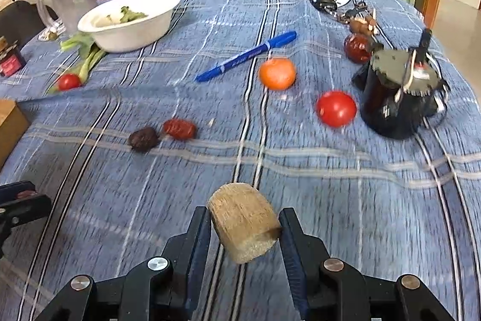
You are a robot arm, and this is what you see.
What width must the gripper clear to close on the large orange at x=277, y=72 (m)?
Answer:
approx. 0.033 meters
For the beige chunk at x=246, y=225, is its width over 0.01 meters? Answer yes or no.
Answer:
yes
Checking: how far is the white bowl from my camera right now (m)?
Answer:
approx. 0.289 meters
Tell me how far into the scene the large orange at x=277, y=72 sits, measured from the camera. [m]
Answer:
approx. 0.225 meters
